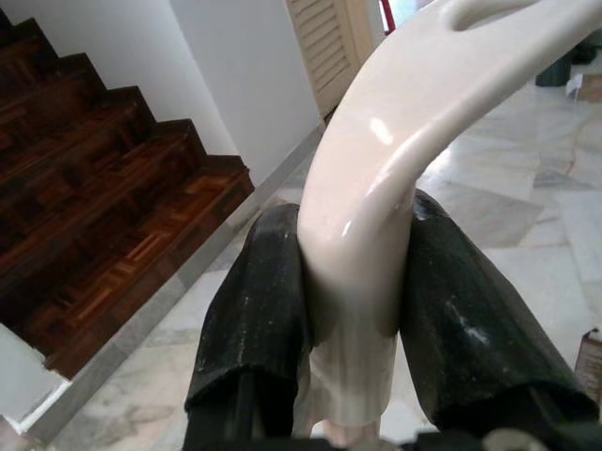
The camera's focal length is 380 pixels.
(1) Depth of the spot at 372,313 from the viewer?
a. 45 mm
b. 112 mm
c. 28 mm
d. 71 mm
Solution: d
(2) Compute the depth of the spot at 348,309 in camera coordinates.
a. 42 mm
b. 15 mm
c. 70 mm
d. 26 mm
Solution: c
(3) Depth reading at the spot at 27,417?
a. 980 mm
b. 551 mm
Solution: a
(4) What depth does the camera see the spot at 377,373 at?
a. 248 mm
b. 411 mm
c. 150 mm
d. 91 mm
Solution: d
